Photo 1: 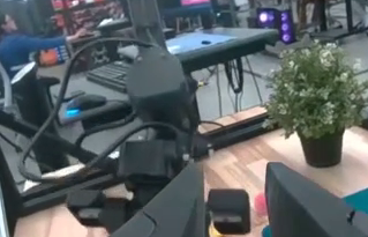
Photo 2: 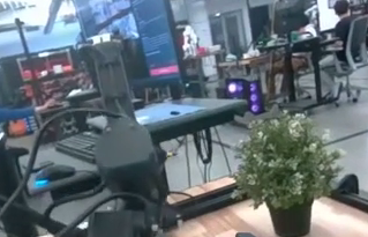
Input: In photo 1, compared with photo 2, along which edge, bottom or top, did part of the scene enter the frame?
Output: bottom
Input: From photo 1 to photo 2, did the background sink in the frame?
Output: yes
